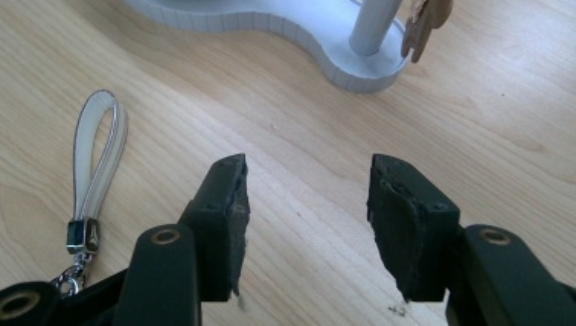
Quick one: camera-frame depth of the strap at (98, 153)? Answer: It's about 0.190 m away.
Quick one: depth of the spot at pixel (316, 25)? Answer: It's about 0.213 m away.
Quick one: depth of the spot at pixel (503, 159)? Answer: It's about 0.203 m away.
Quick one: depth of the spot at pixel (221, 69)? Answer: It's about 0.213 m away.
